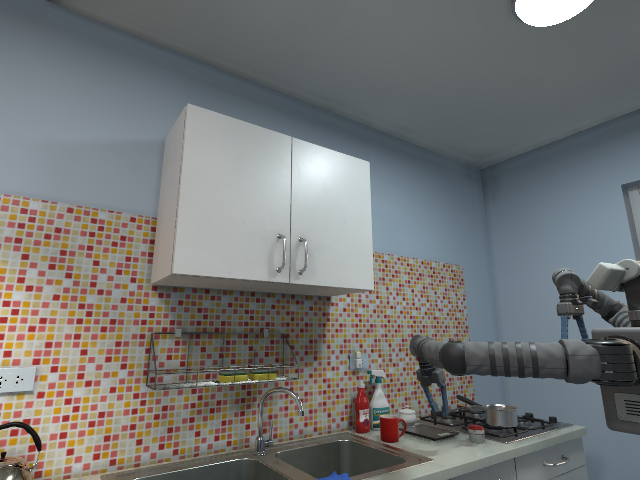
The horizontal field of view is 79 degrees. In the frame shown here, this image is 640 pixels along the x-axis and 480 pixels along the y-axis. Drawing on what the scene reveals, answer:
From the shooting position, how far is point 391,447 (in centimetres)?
153.6

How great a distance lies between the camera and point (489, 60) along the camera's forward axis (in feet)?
5.808

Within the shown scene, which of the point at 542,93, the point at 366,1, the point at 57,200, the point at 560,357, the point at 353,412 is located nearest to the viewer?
the point at 560,357

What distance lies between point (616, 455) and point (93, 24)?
3.184 meters

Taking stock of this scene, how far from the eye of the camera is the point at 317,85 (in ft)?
6.379

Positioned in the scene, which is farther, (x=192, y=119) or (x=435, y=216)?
(x=435, y=216)

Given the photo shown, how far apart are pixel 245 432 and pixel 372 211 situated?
1.282 m

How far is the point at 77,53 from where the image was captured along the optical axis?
1.473 meters

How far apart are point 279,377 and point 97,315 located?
2.405ft

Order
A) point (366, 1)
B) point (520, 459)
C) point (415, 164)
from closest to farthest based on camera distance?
point (366, 1) → point (520, 459) → point (415, 164)

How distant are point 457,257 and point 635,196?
101.3 centimetres

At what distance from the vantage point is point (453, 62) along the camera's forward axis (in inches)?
70.18

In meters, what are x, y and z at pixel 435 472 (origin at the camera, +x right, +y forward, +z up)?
(0.378, 1.269, -0.761)

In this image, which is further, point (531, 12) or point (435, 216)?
point (435, 216)

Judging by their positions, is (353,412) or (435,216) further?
(435,216)

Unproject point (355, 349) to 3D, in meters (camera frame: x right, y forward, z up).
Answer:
(0.177, 1.931, -0.545)

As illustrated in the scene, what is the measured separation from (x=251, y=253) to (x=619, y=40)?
1.785m

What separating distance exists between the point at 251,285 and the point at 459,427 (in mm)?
1228

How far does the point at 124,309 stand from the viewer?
4.545ft

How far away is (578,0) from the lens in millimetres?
1358

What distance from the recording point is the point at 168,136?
1.545 m

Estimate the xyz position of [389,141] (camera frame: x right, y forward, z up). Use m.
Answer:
(0.431, 2.405, 0.611)

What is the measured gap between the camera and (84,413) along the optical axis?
1.260 metres
